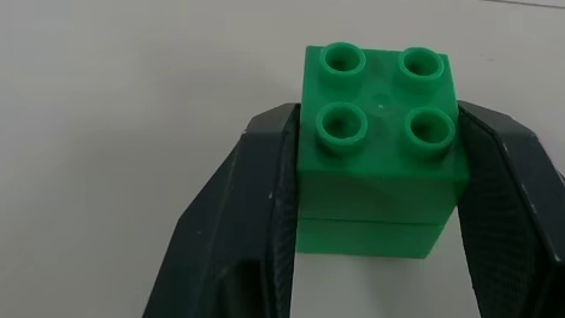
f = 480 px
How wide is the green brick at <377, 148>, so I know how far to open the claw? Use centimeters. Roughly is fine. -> 3
